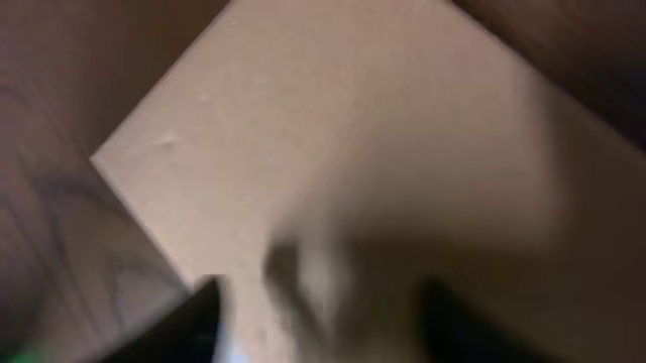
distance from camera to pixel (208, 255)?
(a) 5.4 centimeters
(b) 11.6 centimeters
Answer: b
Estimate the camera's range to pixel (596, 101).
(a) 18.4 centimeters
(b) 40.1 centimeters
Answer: a
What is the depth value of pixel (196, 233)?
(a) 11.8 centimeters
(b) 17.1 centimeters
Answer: a
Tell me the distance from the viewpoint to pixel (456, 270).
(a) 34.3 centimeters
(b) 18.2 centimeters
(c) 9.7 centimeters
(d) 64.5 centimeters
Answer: c
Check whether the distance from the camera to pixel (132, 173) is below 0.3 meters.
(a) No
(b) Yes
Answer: b
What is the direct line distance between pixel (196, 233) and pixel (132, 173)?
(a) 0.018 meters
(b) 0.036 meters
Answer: b
